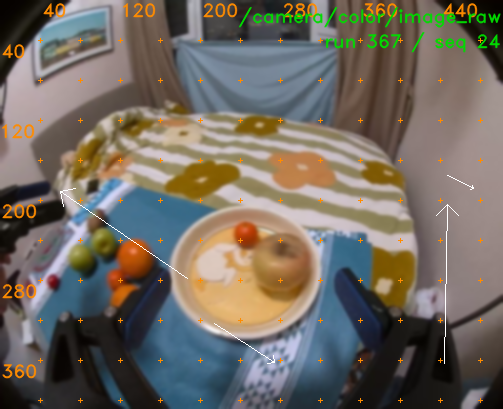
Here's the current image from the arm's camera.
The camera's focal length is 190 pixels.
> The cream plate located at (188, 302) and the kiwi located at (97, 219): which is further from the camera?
The kiwi.
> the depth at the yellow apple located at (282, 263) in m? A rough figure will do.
Roughly 0.21 meters.
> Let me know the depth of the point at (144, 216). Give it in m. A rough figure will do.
Roughly 0.35 meters.
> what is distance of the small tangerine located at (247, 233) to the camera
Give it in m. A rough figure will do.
Roughly 0.28 meters.
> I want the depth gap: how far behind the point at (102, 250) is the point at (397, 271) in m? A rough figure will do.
Roughly 0.15 meters.
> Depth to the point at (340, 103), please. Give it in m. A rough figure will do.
Roughly 1.03 meters.
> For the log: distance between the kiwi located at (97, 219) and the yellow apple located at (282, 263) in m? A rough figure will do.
Roughly 0.37 meters.
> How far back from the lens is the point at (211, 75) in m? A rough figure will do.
Roughly 1.26 meters.
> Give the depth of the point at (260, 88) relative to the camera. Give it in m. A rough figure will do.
Roughly 1.26 meters.
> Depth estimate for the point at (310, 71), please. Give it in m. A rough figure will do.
Roughly 1.05 meters.
